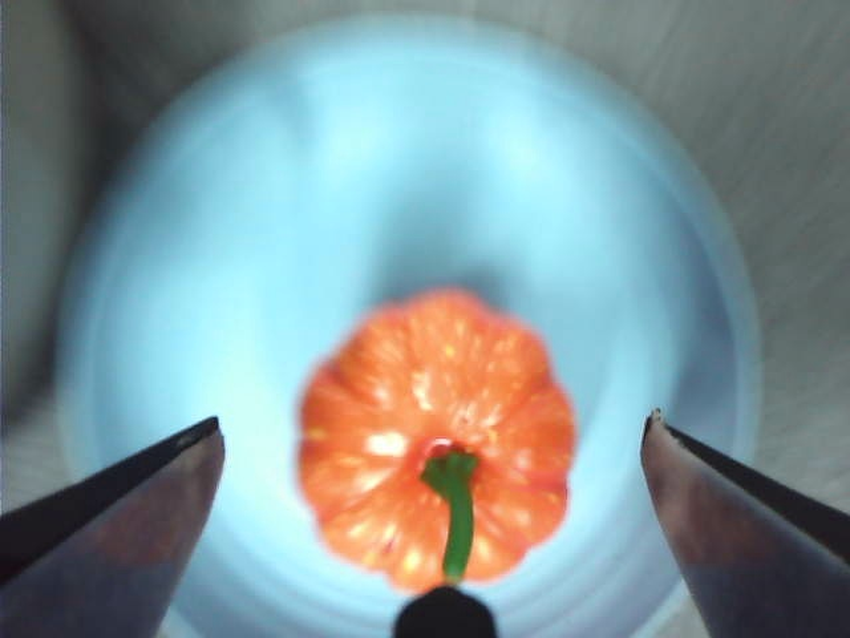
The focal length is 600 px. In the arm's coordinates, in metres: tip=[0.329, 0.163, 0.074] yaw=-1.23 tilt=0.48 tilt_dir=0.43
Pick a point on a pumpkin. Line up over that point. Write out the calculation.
Pumpkin: pixel (434, 455)
Going straight down, the gripper lands at: (436, 429)
Offset right in the picture ≈ 0.000 m
Offset up in the picture ≈ -0.005 m
Picture right, in the arm's axes = (cos(yaw), sin(yaw)) = (cos(-1.23), sin(-1.23)) = (0.334, -0.942)
Picture up, in the arm's axes = (-sin(yaw), cos(yaw)) = (0.942, 0.334)
Move = offset right × picture right + offset up × picture up = 0.000 × (0.334, -0.942) + (-0.005) × (0.942, 0.334) = (-0.005, -0.002) m
Goal = tip + move = (0.329, 0.163) + (-0.005, -0.002) = (0.324, 0.161) m
Length of the move = √((-0.005)² + (-0.002)²) = 0.005 m
Lined up to begin with (within 0.02 m)? 0.005 < 0.02, so yes
